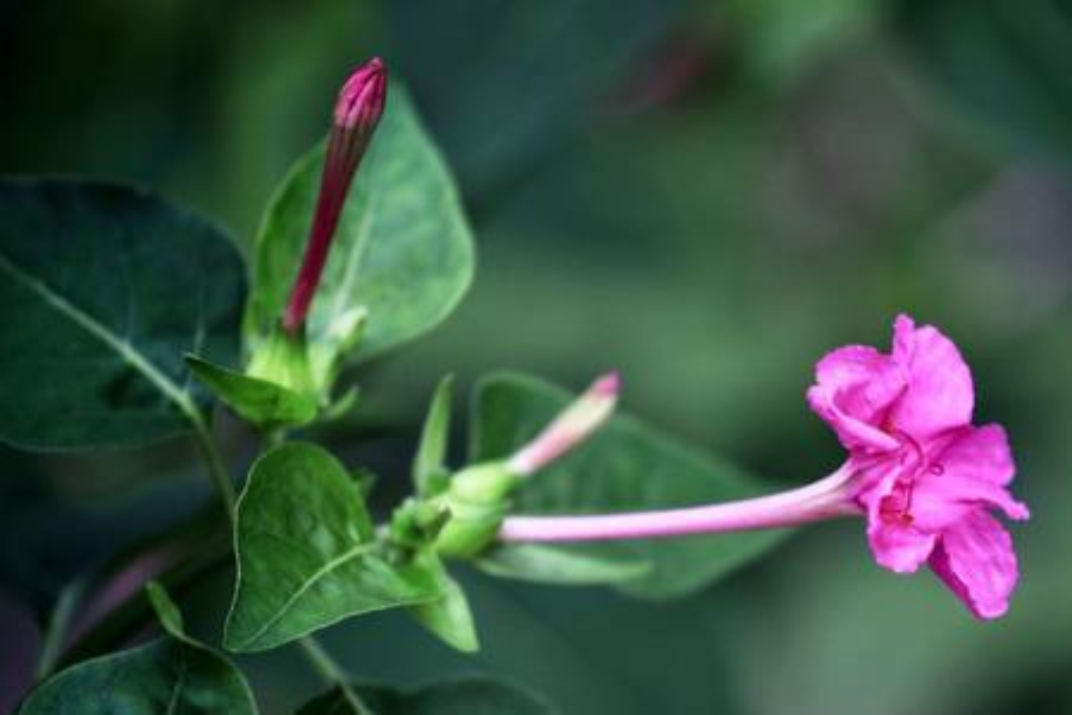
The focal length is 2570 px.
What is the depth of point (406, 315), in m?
0.252
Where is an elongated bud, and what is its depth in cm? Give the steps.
Position in the image: (337, 177)
Edge pixels: (289, 332), (375, 58)
Apparent size = sqrt((375 - 289)^2 + (332 - 58)^2) = 287 px
True size ≈ 2.5 cm
Depth = focal length * true size / apparent size = 2570 * 2.5 / 287 = 22.4 cm
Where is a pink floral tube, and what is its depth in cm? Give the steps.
Position in the image: (880, 473)
Edge pixels: (503, 525), (1008, 458)
Apparent size = sqrt((1008 - 503)^2 + (525 - 458)^2) = 509 px
True size ≈ 4.4 cm
Depth = focal length * true size / apparent size = 2570 * 4.4 / 509 = 22.2 cm
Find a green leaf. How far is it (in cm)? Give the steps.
Position in the image: (615, 489)
Edge pixels: (475, 408), (746, 561)
Apparent size = sqrt((746 - 475)^2 + (561 - 408)^2) = 311 px
True size ≈ 3.3 cm
Depth = focal length * true size / apparent size = 2570 * 3.3 / 311 = 27.3 cm
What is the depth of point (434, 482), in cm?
24.0
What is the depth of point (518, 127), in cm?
35.2
